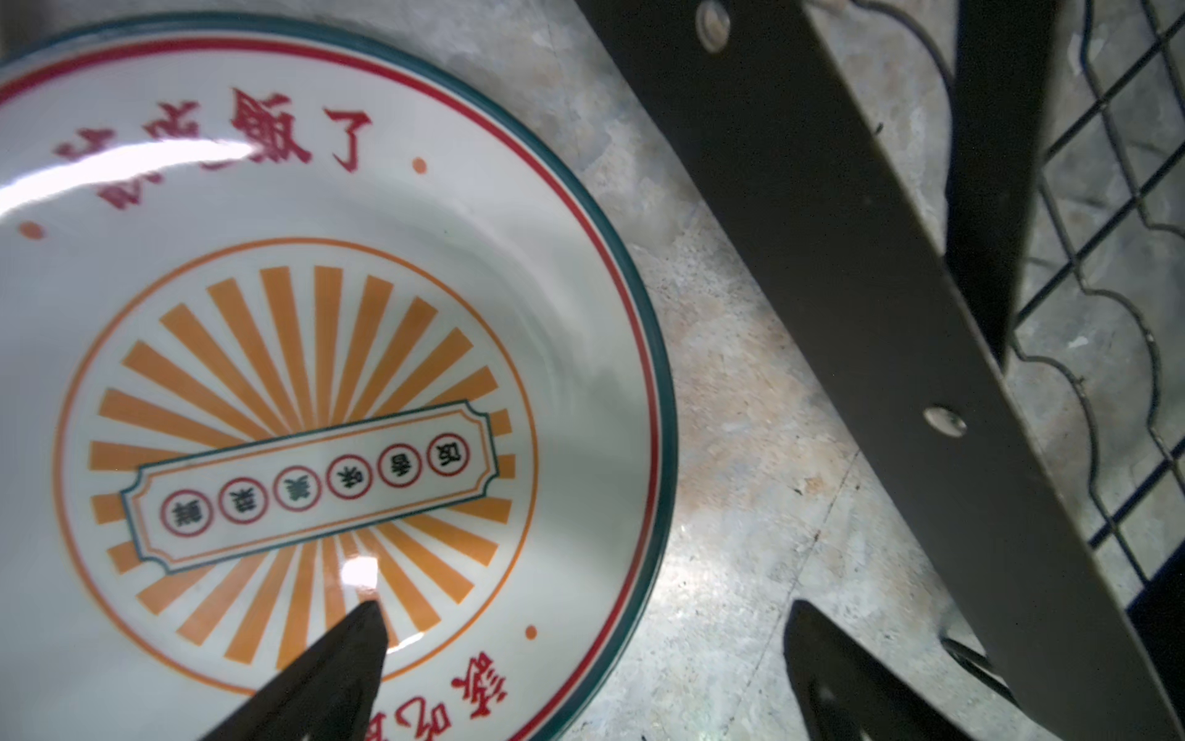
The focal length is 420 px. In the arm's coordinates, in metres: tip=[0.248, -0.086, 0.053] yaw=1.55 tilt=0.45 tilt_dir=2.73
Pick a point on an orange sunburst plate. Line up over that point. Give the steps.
Orange sunburst plate: at (307, 385)
Spot straight below the gripper: (558, 544)
Gap right in the picture ≈ -0.072 m
Gap up in the picture ≈ 0.049 m
Picture right, in the arm's axes = (cos(yaw), sin(yaw)) = (cos(1.55), sin(1.55)) = (0.021, 1.000)
Picture up, in the arm's axes = (-sin(yaw), cos(yaw)) = (-1.000, 0.021)
Move = gap right × picture right + gap up × picture up = -0.072 × (0.021, 1.000) + 0.049 × (-1.000, 0.021) = (-0.051, -0.071) m
Goal = tip + move = (0.248, -0.086) + (-0.051, -0.071) = (0.197, -0.157) m
Distance to move = √((-0.051)² + (-0.071)²) = 0.087 m
Lined up to begin with (within 0.02 m)? 0.087 ≥ 0.02, so no
